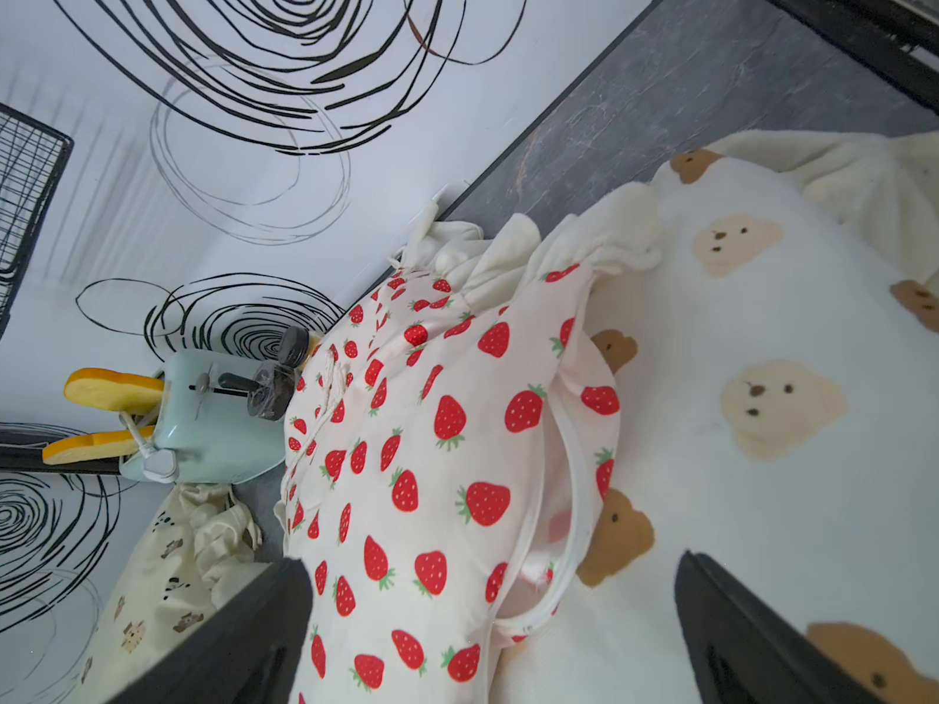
Query: I need the approach-axis distance from the fingertips to the strawberry pillowcase at (454, 416). Reply in plain English.
Result: Around 7.4 cm to go.
Query: How far left or right of the fingertips is the strawberry pillowcase at (454, 416)? Reply in plain English.
Result: Approximately 1.8 cm to the left.
